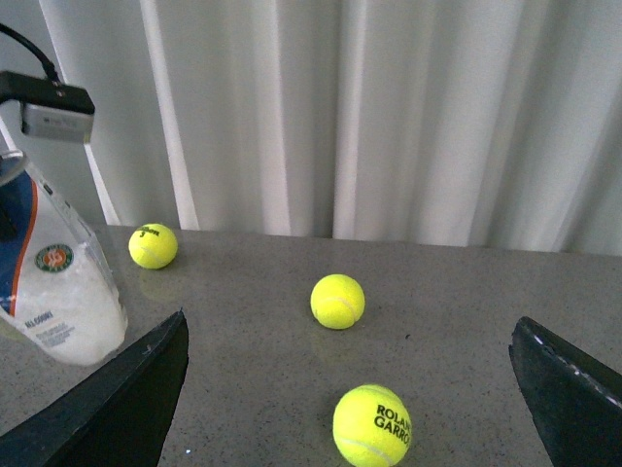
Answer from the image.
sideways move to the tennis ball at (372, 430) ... right: 0.040 m
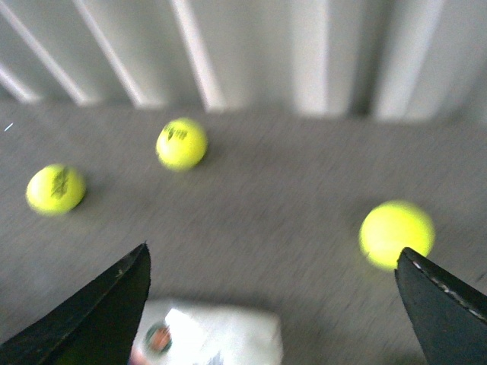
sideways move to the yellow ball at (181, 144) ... left: 0.095 m
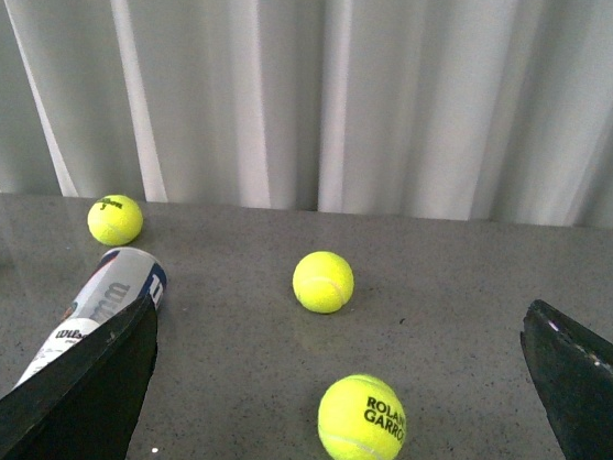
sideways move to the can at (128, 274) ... left: 0.179 m
